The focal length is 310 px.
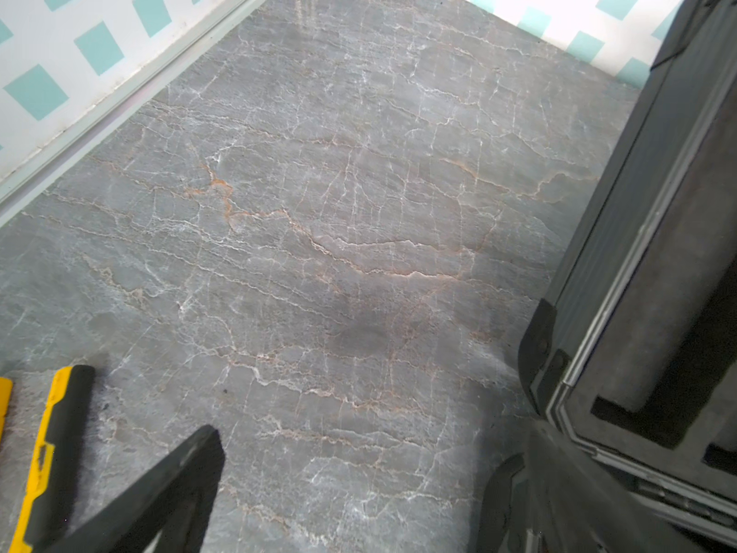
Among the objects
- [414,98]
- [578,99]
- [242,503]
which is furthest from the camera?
[578,99]

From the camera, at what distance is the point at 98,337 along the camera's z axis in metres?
0.18

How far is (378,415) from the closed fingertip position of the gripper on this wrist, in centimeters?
8.7

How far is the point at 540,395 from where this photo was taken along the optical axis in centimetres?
14.5

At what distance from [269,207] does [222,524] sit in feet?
0.55

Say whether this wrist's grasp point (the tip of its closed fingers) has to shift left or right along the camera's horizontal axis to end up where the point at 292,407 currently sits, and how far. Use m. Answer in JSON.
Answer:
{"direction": "left", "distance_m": 0.044}

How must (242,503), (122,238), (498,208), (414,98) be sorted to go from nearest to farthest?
(242,503) < (122,238) < (498,208) < (414,98)

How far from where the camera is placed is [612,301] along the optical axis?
121 mm

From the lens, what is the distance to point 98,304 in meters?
0.18

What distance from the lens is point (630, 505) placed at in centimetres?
6.3

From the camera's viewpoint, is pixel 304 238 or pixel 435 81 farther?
pixel 435 81

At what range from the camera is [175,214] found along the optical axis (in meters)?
0.20

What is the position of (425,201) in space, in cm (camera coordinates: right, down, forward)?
(4.3, -5.3, 22.9)

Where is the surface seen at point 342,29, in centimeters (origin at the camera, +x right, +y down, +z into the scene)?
(-2.4, -21.2, 27.8)

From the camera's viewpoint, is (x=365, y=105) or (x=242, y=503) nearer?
(x=242, y=503)

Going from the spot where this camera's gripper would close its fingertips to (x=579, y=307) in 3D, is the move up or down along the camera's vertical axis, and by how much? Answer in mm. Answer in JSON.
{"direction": "up", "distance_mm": 35}

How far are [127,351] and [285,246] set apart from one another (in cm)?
10.3

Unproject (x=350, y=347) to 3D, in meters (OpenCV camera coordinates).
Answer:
(-0.011, 0.040, 0.189)

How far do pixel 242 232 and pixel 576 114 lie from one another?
0.996 feet

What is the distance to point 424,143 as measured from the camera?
0.25m

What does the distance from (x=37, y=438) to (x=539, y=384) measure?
9.19 inches

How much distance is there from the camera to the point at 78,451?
0.15m

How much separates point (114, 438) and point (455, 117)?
0.30 metres

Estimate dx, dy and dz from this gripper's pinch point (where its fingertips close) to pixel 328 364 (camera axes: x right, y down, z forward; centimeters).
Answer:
(-2.5, 0.1, 8.8)

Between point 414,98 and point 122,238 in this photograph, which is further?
point 414,98

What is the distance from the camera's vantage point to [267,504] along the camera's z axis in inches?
6.31

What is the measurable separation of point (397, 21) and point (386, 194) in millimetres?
183
